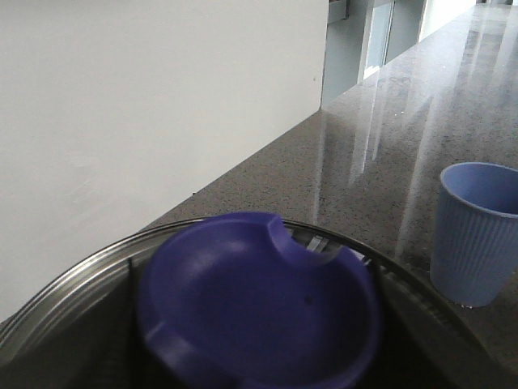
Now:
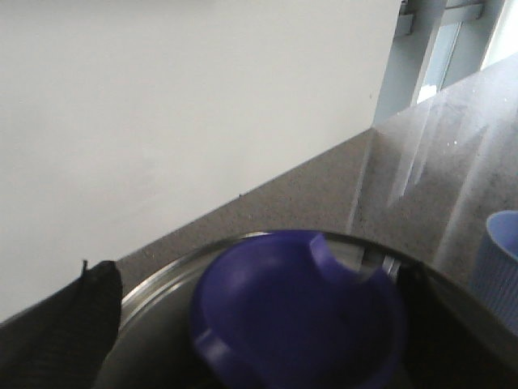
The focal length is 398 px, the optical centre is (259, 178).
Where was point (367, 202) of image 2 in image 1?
[324, 181]
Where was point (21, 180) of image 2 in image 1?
out of view
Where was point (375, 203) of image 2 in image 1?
[333, 180]
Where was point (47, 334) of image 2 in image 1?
on the gripper
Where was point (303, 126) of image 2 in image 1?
[250, 114]
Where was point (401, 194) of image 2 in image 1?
[362, 169]
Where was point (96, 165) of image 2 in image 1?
[18, 179]
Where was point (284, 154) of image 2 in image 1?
[234, 145]
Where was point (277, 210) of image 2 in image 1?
[234, 203]
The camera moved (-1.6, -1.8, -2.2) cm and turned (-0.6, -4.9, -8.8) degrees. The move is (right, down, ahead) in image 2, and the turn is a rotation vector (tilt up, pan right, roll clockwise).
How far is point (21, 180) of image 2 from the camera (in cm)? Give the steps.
Same point in image 1: out of view, so can't triangulate
Estimated depth ≈ 30.7 cm
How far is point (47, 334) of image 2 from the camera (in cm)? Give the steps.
Same point in image 1: it moves with the camera, so can't triangulate
Estimated depth ≈ 7.0 cm
